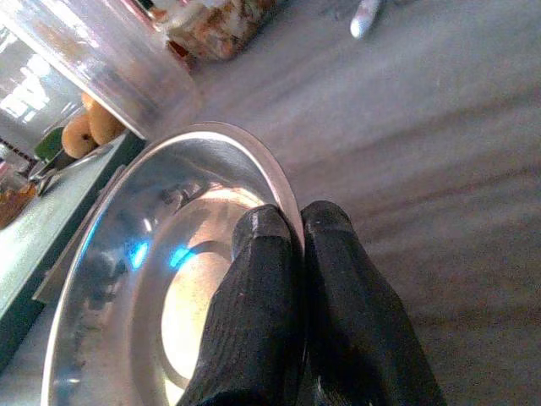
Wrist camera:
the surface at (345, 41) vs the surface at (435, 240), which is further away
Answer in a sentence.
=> The surface at (345, 41), it's more distant.
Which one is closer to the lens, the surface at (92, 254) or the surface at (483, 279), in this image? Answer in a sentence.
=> The surface at (483, 279) is nearer the lens.
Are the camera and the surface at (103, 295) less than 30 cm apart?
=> Yes
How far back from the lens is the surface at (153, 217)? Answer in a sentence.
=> I'd say 17.6 cm.
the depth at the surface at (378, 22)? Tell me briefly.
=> Maybe 21.9 cm.
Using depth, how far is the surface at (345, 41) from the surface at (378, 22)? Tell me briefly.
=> Estimated: 2.4 cm.
